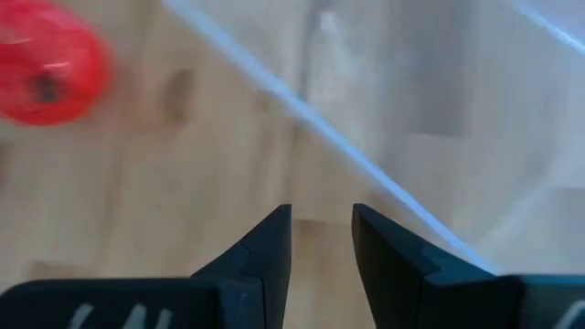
### Depth of point (483, 265) minus depth of point (418, 309)?
1. 4.8 cm 2. 8.4 cm
2

### What's the camera's distance to point (206, 198)?
1. 16.0 cm 2. 8.5 cm 3. 2.4 cm 4. 4.5 cm
1

### How far is point (78, 28) from where the picture was taken?
1. 14.3 cm 2. 7.6 cm
1

### Given 20 cm, is point (393, 206) nearer the camera than that?
1. No 2. Yes
2

### Tell me the distance between the camera and point (89, 245).
1. 16.2 cm 2. 27.3 cm
1

### So how far away from us is point (314, 294) in this picture?
1. 39.7 cm 2. 24.3 cm 3. 9.1 cm 4. 14.9 cm
4

